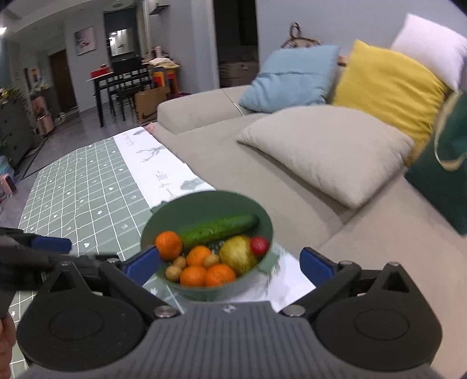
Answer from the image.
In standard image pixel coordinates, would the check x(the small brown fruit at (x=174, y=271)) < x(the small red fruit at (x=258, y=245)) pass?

Yes.

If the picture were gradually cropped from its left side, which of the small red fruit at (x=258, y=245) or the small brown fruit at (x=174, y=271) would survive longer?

The small red fruit.

